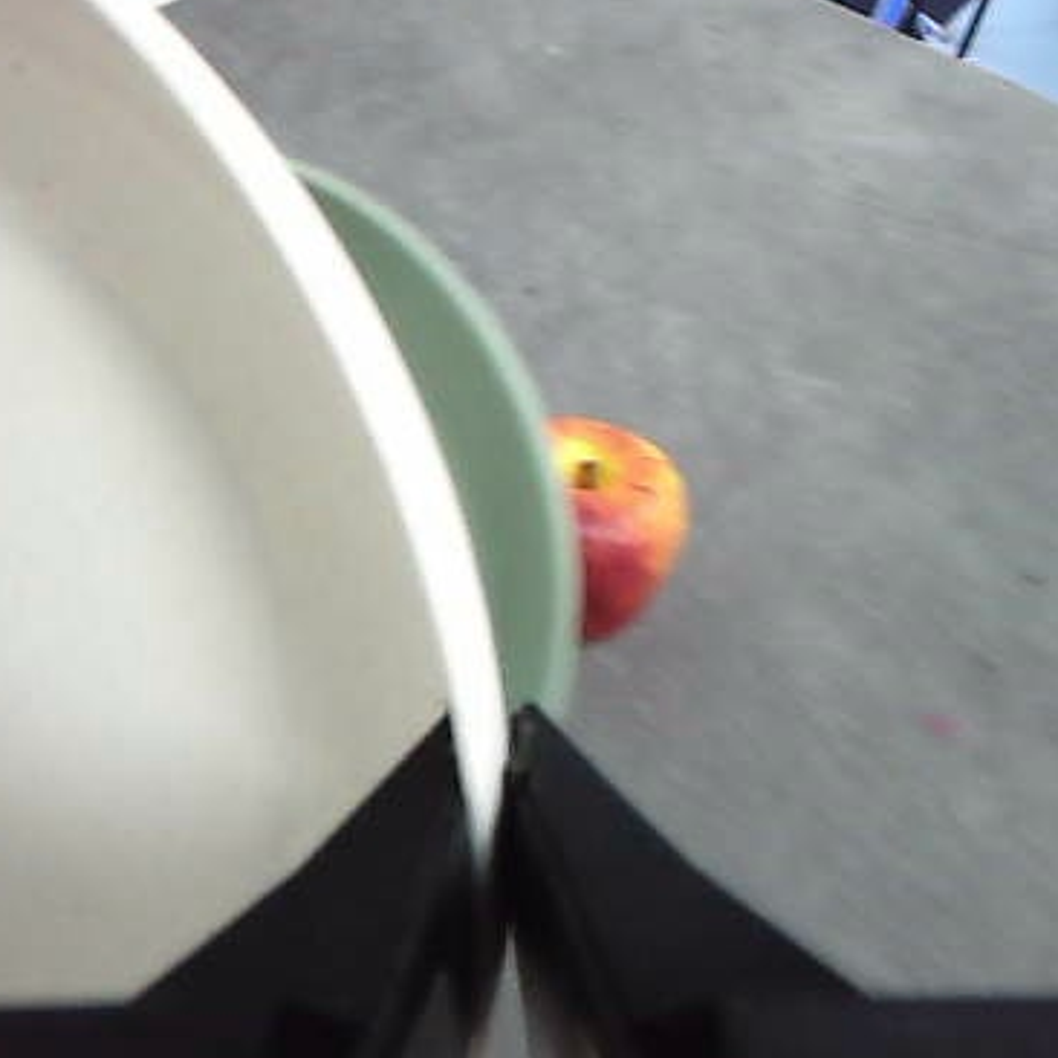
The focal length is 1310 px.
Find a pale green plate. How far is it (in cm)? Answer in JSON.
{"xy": [475, 383], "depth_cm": 30.4}
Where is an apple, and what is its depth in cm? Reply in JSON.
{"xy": [628, 495], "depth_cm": 43.4}
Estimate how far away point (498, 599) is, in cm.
32.4
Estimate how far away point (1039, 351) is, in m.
0.619
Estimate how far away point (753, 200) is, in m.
0.675
